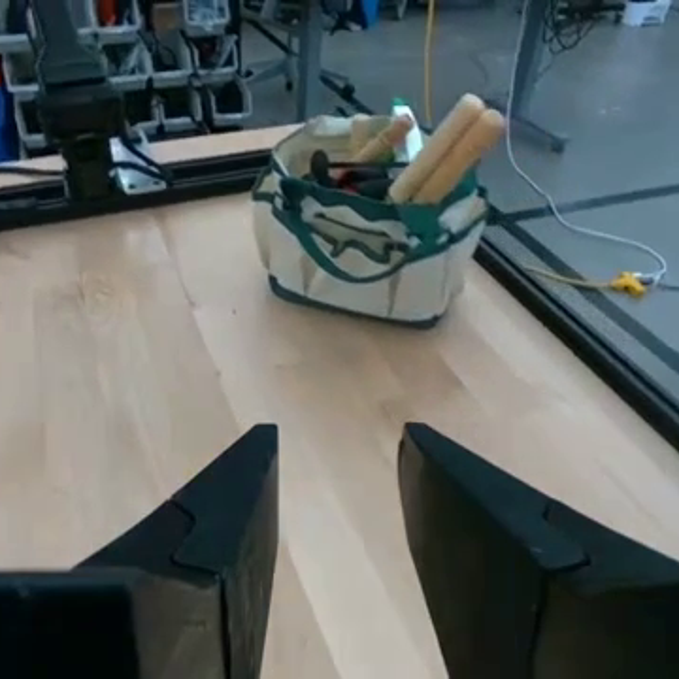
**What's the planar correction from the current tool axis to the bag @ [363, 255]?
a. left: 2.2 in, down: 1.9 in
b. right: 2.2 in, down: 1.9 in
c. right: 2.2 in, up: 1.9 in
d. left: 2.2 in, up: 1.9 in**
b.

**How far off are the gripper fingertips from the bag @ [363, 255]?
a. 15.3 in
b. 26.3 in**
a.

